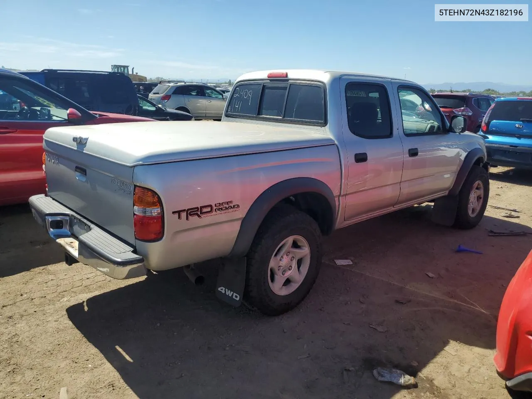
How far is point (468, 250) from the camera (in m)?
5.055
